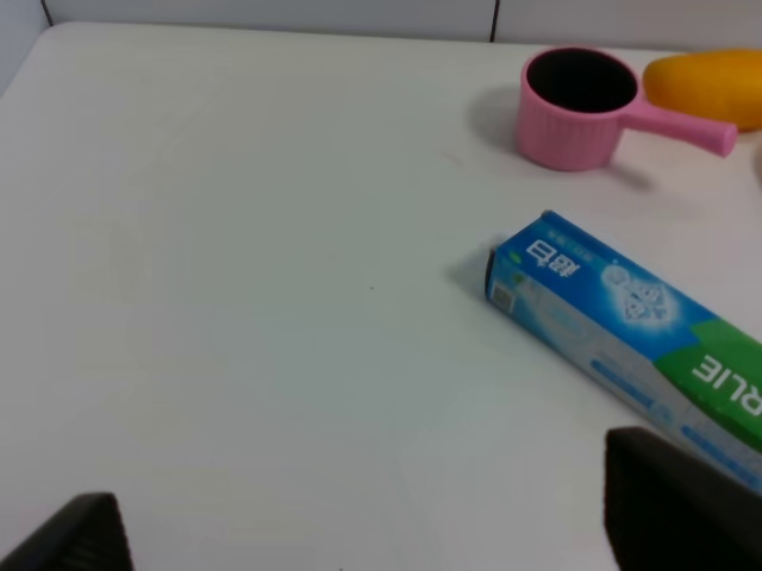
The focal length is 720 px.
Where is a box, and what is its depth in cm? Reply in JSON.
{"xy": [675, 362], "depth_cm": 39.5}
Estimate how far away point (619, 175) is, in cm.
55.7
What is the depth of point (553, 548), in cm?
36.9
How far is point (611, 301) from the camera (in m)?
0.420
